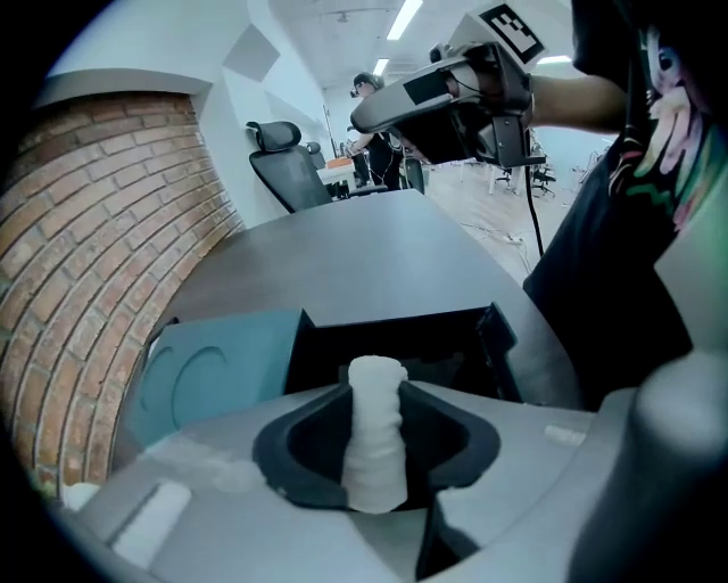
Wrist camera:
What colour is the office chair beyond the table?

The office chair is black.

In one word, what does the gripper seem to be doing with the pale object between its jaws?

Holding

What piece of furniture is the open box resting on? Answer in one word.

Table

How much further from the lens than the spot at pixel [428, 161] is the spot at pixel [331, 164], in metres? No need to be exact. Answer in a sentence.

That's about 1.40 m.

